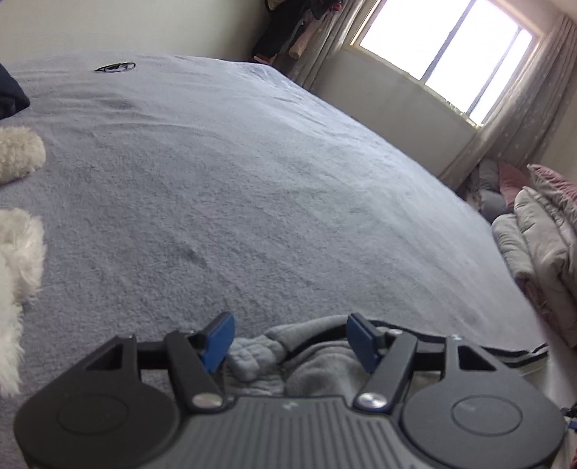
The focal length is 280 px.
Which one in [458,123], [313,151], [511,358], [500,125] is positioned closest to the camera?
[511,358]

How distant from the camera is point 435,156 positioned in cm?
212.0

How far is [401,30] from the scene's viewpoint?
182.9 centimetres

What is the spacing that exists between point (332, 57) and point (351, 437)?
2541 millimetres

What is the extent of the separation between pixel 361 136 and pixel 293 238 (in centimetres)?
87.7

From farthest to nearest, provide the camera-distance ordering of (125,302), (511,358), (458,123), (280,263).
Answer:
(458,123) → (511,358) → (280,263) → (125,302)

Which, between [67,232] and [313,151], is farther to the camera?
[313,151]

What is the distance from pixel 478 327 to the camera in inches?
13.99

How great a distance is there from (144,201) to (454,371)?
0.254 metres

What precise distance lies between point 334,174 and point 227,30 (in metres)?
1.848

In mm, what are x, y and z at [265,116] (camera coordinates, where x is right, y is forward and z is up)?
(-53, 622, 277)

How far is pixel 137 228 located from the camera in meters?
0.205

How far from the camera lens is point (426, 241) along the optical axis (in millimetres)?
499

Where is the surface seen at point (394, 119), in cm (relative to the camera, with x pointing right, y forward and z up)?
(88.6, 213.0, 98.3)

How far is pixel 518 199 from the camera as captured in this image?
982 millimetres

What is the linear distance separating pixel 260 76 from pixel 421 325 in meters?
1.195

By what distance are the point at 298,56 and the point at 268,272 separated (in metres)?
2.219

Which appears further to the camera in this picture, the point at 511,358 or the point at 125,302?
the point at 511,358

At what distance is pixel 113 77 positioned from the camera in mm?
431

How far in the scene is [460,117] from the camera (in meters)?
1.907

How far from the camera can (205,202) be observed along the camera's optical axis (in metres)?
0.272

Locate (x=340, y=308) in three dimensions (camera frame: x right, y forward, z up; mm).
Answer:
(47, 247, -67)

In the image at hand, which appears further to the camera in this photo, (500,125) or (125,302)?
(500,125)
